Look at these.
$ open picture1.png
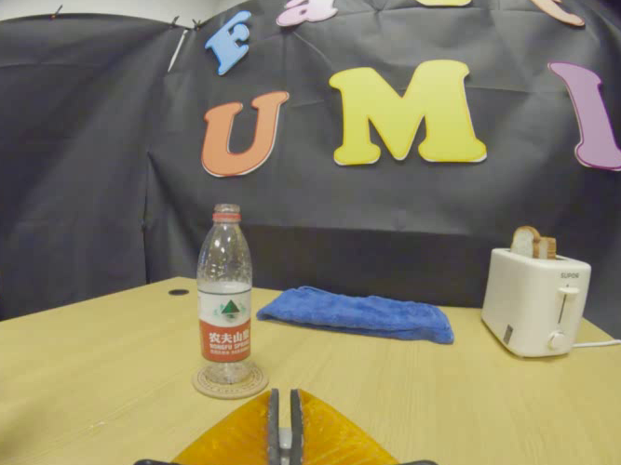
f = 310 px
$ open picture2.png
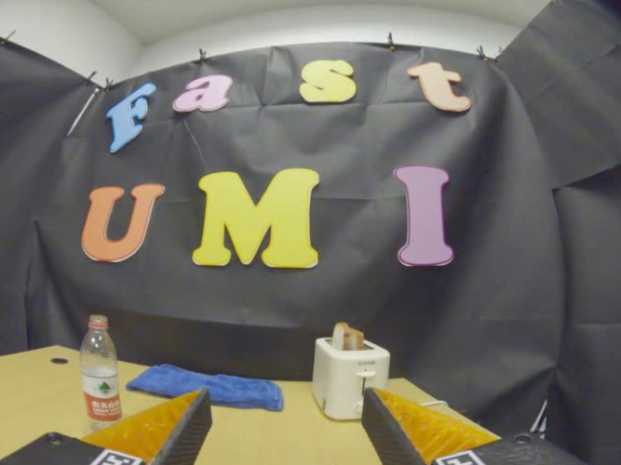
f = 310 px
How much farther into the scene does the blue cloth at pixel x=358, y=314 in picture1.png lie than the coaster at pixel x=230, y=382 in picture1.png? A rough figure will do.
approximately 23 cm
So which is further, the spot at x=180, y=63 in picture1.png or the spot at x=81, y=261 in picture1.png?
the spot at x=180, y=63 in picture1.png
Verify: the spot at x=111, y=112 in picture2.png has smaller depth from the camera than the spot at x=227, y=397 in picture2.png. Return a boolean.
false
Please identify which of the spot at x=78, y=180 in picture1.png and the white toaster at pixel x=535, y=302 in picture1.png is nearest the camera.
the white toaster at pixel x=535, y=302 in picture1.png
